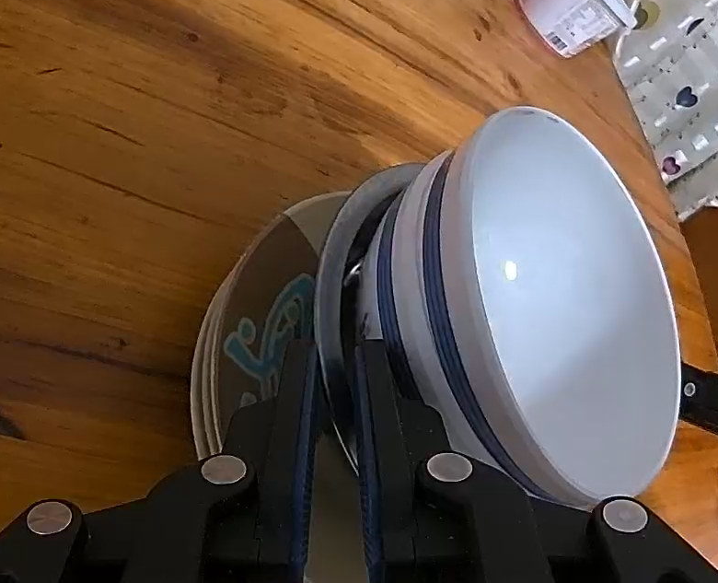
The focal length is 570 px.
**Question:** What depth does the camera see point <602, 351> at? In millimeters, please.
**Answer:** 164 mm.

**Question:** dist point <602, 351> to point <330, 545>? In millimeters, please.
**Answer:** 99 mm.

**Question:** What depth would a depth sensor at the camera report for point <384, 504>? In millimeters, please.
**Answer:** 79 mm.

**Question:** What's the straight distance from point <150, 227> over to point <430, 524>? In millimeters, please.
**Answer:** 144 mm.

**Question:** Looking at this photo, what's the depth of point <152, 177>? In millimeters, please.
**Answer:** 189 mm.

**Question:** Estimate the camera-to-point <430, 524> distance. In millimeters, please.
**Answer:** 76 mm.

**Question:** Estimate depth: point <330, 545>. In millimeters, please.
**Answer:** 148 mm.

